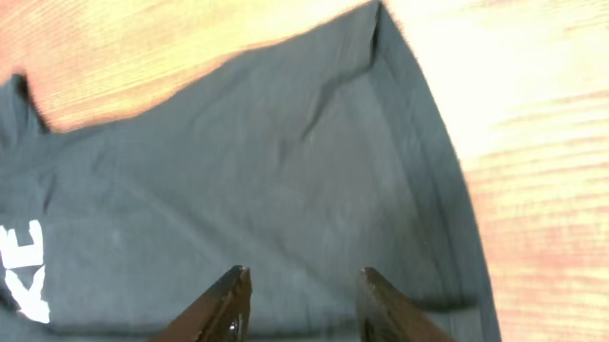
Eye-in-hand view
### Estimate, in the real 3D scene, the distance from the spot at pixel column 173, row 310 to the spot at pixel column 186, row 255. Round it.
Approx. 6 cm.

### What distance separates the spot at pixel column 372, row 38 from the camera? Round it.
Approx. 26 cm.

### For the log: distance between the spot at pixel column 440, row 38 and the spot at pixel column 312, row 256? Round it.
Approx. 21 cm.

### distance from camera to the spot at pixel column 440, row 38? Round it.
Approx. 25 cm.

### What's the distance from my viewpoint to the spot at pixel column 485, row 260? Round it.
Approx. 24 cm.

